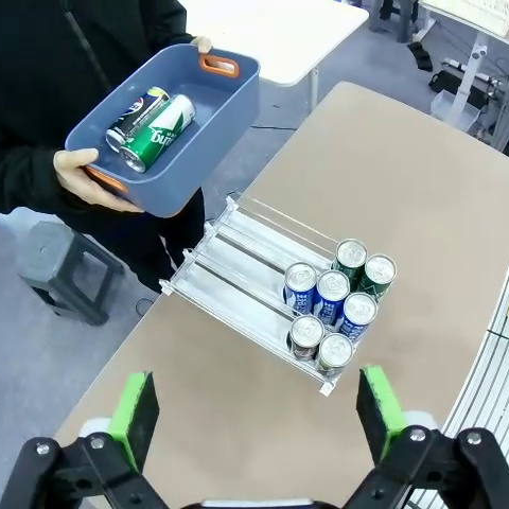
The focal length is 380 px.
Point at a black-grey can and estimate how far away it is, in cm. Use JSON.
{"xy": [306, 331], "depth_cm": 56.8}
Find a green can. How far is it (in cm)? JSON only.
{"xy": [378, 278], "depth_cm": 57.6}
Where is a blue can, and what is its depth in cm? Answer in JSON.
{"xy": [333, 286], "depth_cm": 57.7}
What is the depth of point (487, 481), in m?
0.070
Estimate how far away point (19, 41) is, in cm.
42.6
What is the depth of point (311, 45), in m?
1.085
